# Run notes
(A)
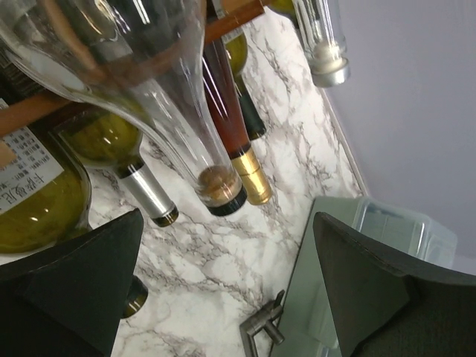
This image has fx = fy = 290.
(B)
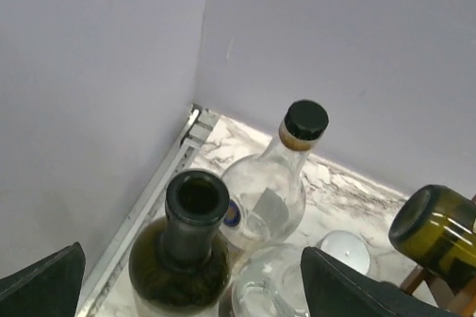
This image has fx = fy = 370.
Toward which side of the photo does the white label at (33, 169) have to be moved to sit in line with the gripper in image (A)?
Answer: right
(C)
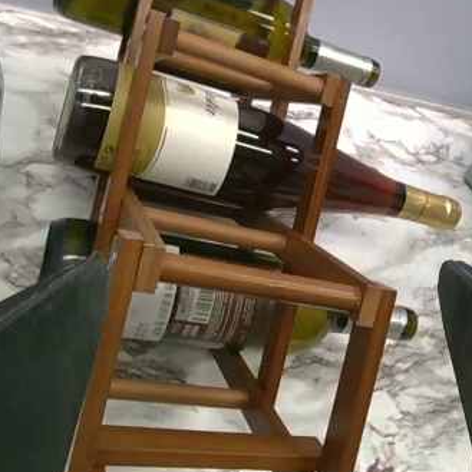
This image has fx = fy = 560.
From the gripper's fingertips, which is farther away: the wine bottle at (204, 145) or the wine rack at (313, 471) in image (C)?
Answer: wine bottle
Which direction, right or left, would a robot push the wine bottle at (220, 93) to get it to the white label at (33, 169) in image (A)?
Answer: left
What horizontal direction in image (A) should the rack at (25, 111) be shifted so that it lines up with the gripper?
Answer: right
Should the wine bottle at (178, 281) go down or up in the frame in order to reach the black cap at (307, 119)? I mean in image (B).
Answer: up
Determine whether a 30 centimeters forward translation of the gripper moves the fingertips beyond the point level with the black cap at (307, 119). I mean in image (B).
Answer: Yes.
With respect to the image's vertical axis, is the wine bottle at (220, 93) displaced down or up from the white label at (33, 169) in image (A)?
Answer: up
